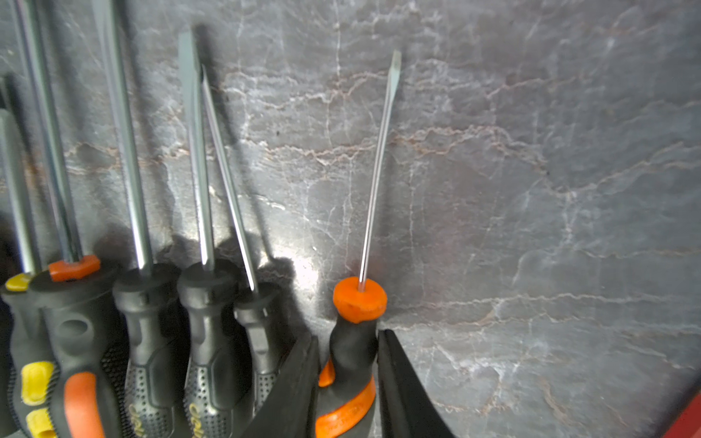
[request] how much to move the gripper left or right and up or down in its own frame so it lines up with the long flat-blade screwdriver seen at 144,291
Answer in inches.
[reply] Left 3.0in and up 0.9in
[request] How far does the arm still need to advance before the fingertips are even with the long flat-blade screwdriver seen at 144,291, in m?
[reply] 0.007m
